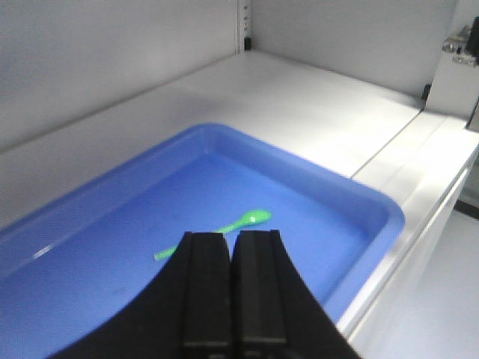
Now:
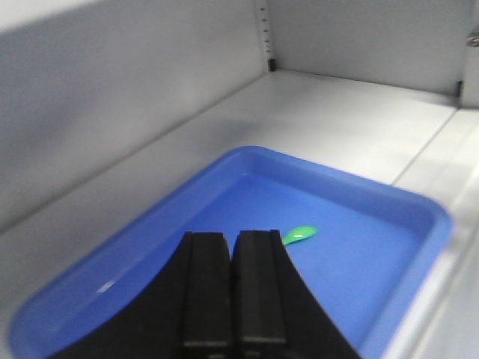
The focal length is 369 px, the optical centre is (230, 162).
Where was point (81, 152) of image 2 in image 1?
[32, 107]
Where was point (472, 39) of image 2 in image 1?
[448, 44]
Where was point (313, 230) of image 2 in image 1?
[268, 215]
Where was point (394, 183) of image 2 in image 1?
[352, 177]
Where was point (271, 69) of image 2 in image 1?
[246, 48]
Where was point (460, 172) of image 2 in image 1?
[415, 173]
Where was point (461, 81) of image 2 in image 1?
[429, 85]
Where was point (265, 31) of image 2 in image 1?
[245, 7]
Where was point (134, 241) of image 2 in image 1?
[79, 208]
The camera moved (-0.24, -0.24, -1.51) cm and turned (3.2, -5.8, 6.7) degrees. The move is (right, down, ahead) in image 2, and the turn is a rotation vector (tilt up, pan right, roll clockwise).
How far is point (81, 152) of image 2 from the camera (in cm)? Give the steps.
Same point in image 1: (32, 107)
Lens distortion: small
With the camera's turn undone = (32, 107) rotated by (-3.2, 5.8, -6.7) degrees = (75, 150)
Shift in x = 75 - 81 = -6 px, too small to triangulate
Depth by eye ≈ 53.8 cm
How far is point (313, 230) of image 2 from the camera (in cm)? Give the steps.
Same point in image 1: (268, 215)
Lens distortion: small
With the camera's turn undone = (268, 215) rotated by (-3.2, 5.8, -6.7) degrees = (314, 230)
Shift in x = 314 - 313 = 1 px, too small to triangulate
Depth by eye ≈ 36.8 cm
